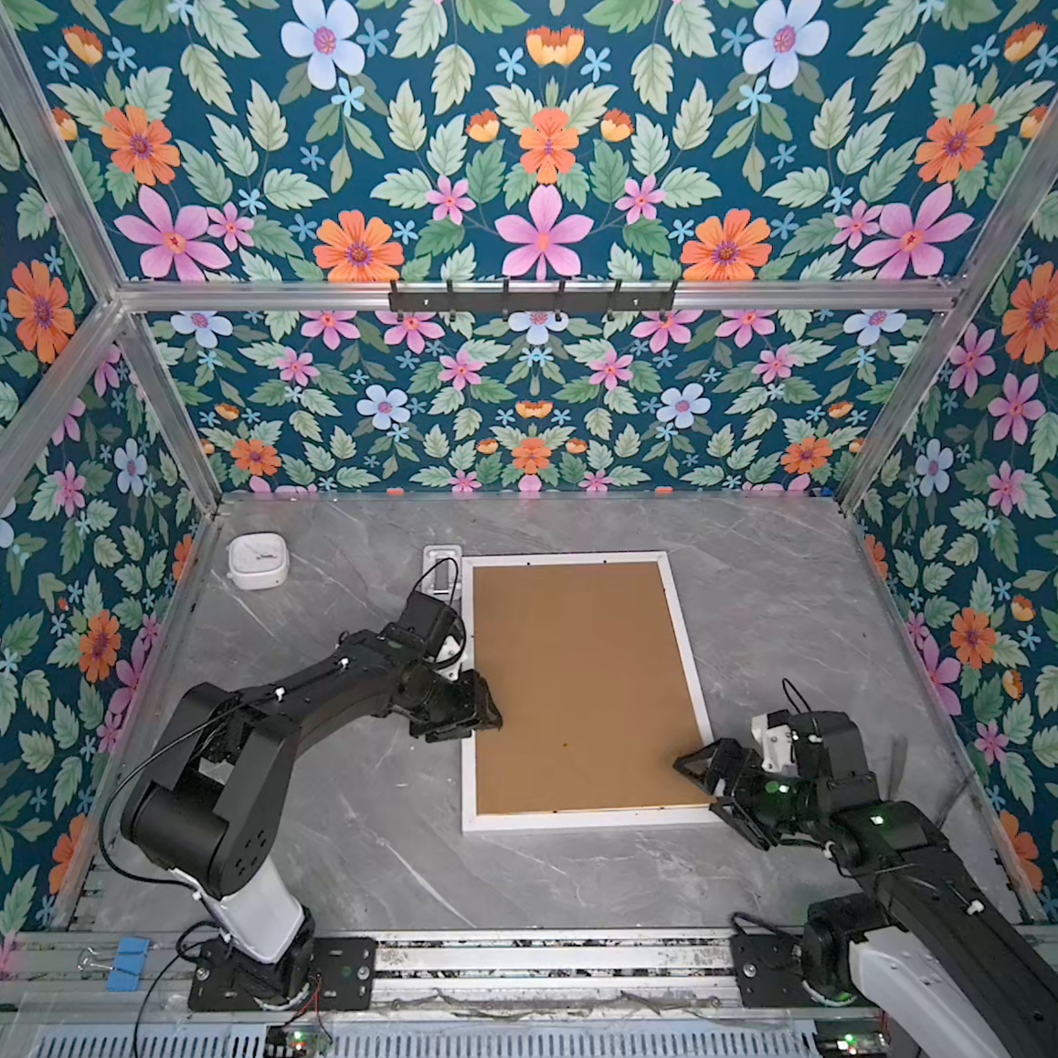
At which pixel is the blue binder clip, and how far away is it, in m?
(124, 974), 0.756 m
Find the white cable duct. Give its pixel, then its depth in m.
(444, 1049), 0.710 m
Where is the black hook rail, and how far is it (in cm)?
(618, 302), 93.5 cm
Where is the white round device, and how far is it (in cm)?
(255, 560), 108.9 cm
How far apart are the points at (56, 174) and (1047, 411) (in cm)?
124.5
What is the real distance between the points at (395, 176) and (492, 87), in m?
0.15
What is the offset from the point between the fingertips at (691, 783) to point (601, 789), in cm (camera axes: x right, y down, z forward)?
-10.8, 1.6, 2.2
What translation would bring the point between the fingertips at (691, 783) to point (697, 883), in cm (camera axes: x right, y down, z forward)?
0.2, 11.5, -1.8
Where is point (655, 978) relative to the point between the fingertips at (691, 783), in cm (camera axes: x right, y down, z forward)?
-6.3, 19.5, -7.8
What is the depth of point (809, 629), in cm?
105.0
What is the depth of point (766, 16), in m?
0.71
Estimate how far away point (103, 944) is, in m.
0.78
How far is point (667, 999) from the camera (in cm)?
73.5
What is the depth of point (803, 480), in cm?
124.0
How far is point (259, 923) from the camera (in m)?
0.57
